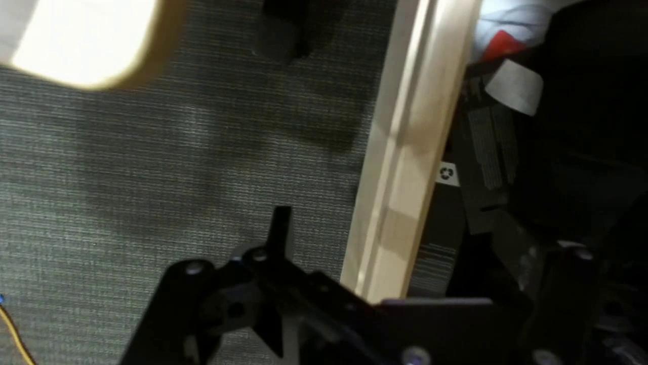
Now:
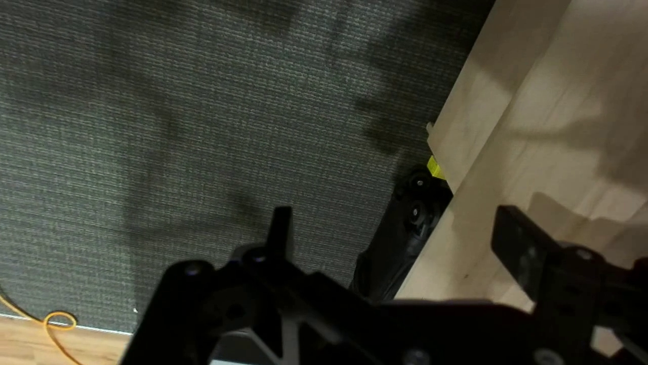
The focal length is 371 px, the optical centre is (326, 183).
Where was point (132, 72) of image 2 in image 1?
[227, 200]
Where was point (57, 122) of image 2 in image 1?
[160, 251]
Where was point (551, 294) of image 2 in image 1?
on the gripper
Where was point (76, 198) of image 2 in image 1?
hidden
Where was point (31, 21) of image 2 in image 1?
[151, 170]
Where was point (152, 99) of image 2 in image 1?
[242, 221]
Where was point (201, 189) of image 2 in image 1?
hidden
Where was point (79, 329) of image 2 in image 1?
out of view
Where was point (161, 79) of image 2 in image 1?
[250, 203]
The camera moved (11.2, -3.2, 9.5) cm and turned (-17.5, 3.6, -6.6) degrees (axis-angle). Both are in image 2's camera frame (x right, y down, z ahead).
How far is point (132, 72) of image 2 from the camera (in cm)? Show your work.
Same point in image 1: (227, 200)
Lens distortion: small
With the camera's turn undone = (227, 200) rotated by (17.5, -3.6, 6.6) degrees = (202, 70)
Shift in x = 202 - 132 = 70 px
Pixels from centre = 202 - 326 = -124 px
Depth = (focal length * move right - pixels from centre * move ahead) / shift = (371 * 11.2 - (-124) * 9.5) / 70 = (4155.2 - (-1178)) / 70 = 5333.2 / 70 = 76.2 cm
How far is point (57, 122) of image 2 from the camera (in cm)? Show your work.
Same point in image 1: (160, 251)
Lens distortion: small
With the camera's turn undone = (160, 251) rotated by (17.5, -3.6, 6.6) degrees = (131, 116)
Shift in x = 131 - 57 = 74 px
Pixels from centre = 131 - 326 = -195 px
Depth = (focal length * move right - pixels from centre * move ahead) / shift = (371 * 11.2 - (-195) * 9.5) / 74 = (4155.2 - (-1852.5)) / 74 = 6007.7 / 74 = 81.2 cm
